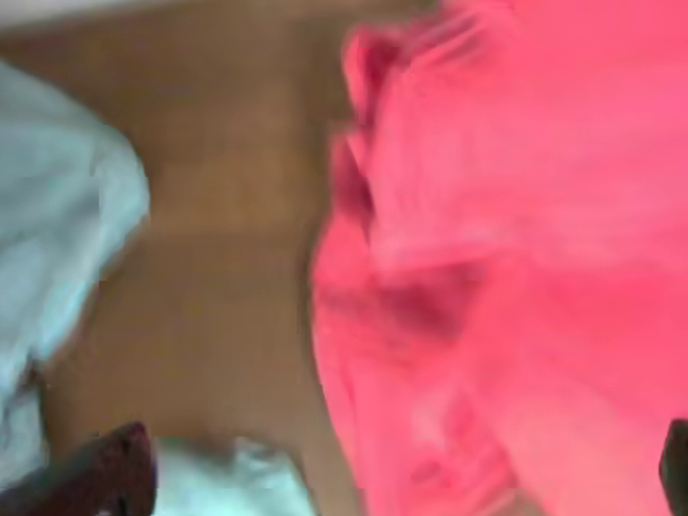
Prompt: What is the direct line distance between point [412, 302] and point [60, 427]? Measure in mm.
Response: 229 millimeters

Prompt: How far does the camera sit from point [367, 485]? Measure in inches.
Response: 11.3 inches

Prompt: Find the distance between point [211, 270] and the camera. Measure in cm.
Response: 31.8 centimeters

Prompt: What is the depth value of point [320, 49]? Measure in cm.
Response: 30.5 centimeters

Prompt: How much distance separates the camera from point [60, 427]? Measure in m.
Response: 0.341 meters

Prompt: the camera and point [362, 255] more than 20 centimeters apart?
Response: Yep

